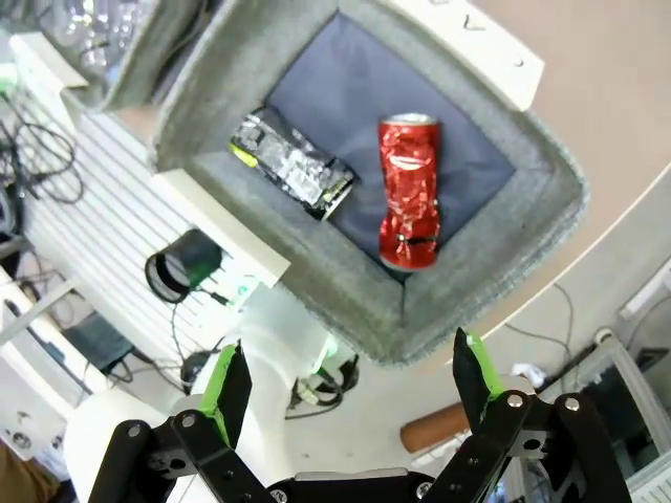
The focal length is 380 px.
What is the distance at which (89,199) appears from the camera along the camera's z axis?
1.679 feet

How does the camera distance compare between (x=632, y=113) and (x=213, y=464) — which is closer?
(x=213, y=464)

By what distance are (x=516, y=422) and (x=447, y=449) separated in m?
1.503

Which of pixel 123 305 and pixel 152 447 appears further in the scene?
pixel 123 305

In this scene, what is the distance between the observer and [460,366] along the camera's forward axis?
0.132 metres

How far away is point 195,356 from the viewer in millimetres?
556

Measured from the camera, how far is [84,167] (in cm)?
49.1

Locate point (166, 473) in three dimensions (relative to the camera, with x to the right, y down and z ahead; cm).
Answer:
(-4.6, 6.0, 9.0)

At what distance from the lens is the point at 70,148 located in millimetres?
488

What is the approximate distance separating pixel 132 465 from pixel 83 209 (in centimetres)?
58.2

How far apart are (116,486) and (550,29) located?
397 mm

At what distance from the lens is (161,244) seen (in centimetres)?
48.6

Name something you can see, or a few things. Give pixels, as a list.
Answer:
- red can [409,189]
- dark can [291,161]
- basket [493,275]

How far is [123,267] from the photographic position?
1.753 feet

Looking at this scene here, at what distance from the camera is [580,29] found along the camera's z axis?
9.31 inches

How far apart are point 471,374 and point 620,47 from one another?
331 mm

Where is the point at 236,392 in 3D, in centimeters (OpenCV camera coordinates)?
(-3.2, 4.5, 12.4)

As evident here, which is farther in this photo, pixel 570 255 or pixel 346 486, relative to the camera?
pixel 570 255
